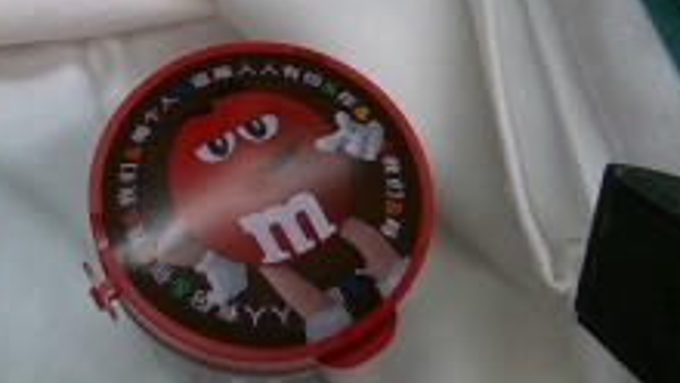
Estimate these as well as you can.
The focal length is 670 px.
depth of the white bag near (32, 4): 18.6 cm
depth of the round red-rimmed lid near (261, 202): 12.0 cm
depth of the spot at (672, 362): 8.8 cm
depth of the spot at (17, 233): 19.2 cm
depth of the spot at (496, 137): 17.1 cm
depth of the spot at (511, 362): 19.1 cm
